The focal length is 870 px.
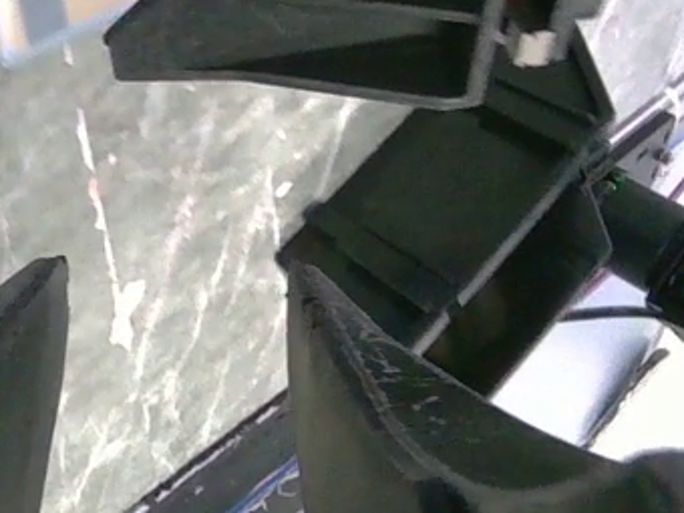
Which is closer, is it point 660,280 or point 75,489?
point 75,489

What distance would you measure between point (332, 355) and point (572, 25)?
110mm

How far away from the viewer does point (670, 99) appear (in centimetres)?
66.8

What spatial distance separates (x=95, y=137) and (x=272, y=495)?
29.1 centimetres

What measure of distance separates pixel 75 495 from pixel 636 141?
0.460m

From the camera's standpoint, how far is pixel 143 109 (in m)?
0.277

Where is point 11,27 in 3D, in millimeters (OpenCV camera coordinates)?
(-84, -58, 207)

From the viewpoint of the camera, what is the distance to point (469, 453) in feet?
0.244

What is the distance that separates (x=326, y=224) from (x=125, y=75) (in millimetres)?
193

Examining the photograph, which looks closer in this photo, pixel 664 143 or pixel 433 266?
pixel 433 266

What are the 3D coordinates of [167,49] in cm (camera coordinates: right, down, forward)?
(-3.8, -4.5, 18.5)

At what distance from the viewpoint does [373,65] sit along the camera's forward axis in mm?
193

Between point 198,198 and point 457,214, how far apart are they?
110 mm

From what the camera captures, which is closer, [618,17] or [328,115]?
[328,115]

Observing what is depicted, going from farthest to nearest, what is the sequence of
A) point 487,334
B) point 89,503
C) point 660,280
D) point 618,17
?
point 660,280, point 618,17, point 487,334, point 89,503

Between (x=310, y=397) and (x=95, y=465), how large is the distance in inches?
10.79

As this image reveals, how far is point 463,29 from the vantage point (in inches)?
7.33

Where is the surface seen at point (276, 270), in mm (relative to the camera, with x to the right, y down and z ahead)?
(-30, 6, 390)

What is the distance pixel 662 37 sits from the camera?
59.4cm

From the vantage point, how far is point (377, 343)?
0.109m

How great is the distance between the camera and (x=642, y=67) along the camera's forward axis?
0.595 meters

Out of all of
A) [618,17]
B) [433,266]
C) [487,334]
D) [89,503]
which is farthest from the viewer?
[618,17]

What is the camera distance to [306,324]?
0.121 metres
